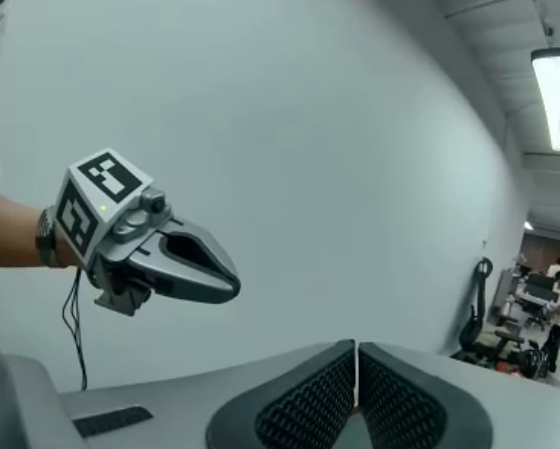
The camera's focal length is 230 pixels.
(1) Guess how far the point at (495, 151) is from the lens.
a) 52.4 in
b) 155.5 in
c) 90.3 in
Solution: a
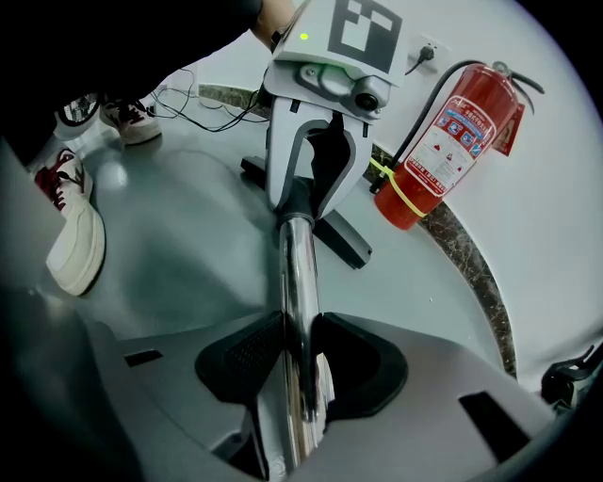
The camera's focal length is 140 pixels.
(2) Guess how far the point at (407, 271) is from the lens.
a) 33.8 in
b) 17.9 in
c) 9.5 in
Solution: c
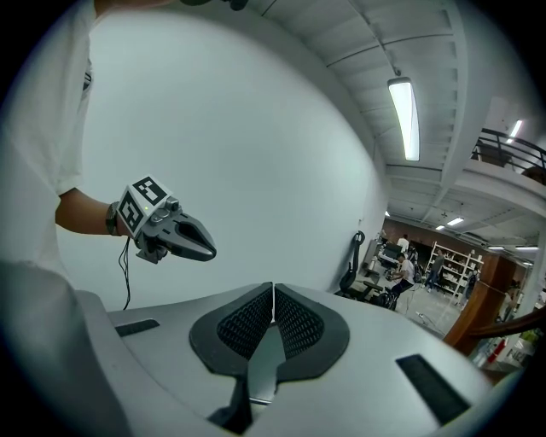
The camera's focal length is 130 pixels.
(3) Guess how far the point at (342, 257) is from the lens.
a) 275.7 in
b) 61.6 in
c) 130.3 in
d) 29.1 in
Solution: b
